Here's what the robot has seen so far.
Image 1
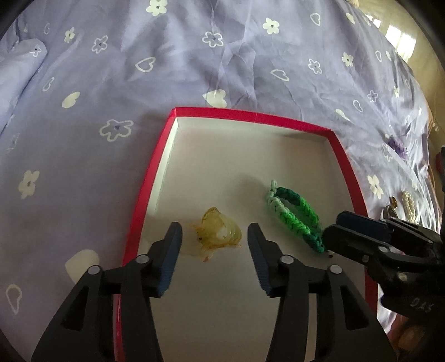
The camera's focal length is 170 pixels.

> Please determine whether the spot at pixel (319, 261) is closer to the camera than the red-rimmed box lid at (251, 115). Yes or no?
yes
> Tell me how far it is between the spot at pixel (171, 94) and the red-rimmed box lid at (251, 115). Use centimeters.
Roughly 12 centimetres.
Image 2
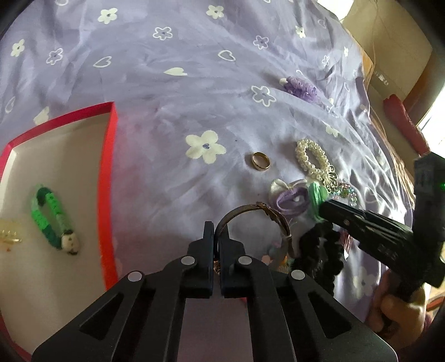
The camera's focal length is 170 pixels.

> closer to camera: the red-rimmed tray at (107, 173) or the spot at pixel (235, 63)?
The red-rimmed tray at (107, 173) is closer.
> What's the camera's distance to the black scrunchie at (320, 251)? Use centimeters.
About 13 centimetres from the camera.
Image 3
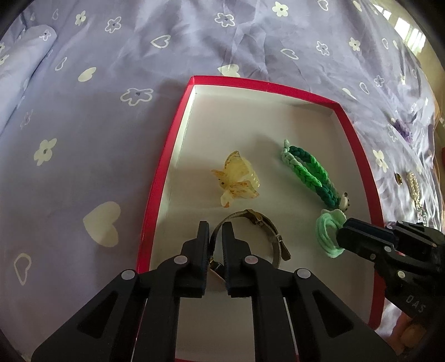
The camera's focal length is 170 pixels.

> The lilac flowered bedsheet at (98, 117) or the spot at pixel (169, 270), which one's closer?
Pretty sure it's the spot at pixel (169, 270).
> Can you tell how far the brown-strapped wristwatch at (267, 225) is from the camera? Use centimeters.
12 centimetres, roughly.
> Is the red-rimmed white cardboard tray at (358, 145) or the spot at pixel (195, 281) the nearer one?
Closer: the spot at pixel (195, 281)
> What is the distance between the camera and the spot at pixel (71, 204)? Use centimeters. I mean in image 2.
About 12 centimetres.
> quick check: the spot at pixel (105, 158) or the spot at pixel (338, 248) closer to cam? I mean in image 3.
Pretty sure it's the spot at pixel (338, 248).
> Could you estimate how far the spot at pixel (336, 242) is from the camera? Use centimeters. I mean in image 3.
Somewhere near 11 centimetres.
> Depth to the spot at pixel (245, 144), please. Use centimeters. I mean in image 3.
The camera is 17 centimetres from the spot at pixel (245, 144).
